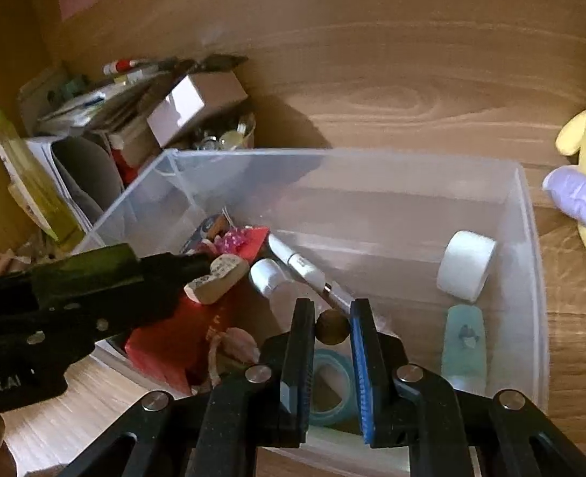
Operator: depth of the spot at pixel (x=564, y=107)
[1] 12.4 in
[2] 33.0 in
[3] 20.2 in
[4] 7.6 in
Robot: [4]
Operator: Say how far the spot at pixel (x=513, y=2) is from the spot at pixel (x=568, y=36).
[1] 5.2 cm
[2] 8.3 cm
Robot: [1]
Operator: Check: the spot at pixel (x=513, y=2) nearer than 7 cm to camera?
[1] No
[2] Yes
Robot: [1]
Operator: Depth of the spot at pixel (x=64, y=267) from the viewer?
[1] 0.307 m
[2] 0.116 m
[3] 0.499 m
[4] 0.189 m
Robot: [2]
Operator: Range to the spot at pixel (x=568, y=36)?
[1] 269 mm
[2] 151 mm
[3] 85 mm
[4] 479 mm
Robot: [2]
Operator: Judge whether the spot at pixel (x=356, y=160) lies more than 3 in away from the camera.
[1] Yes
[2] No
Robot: [1]
